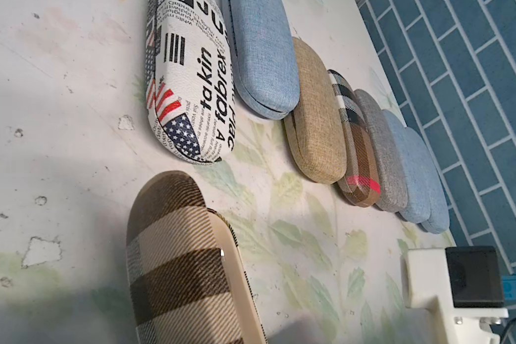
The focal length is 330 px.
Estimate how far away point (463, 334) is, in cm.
18.1
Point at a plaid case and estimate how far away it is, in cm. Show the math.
Pixel: (358, 185)
Edges: (344, 78), (362, 206)
Span in the image = √((362 − 344)² + (206 − 78)²) = 129 px
Physical span ≈ 14.4 cm
Distance = focal length × physical span ÷ span in the image = 330 × 14.4 ÷ 129 = 36.8 cm
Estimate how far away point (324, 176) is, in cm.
31.3
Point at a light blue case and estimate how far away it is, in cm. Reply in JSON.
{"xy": [253, 8], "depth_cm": 29.7}
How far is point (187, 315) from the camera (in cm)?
12.3
